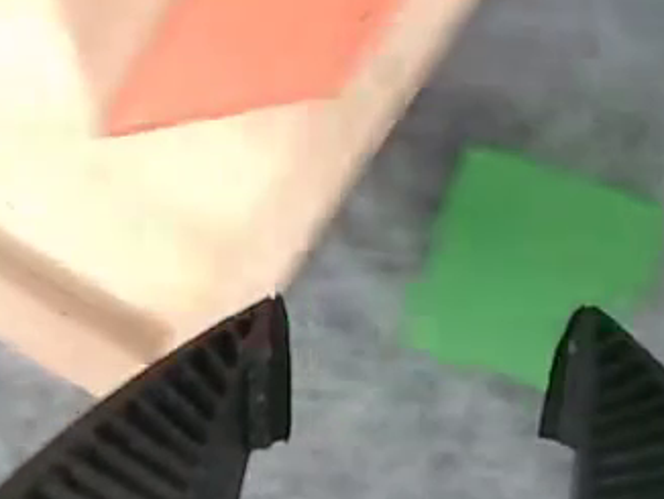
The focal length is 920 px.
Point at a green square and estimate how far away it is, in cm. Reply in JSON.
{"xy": [536, 263], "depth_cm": 15.2}
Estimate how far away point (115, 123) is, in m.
0.15
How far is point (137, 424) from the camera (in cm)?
10.2
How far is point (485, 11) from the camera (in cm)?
15.1
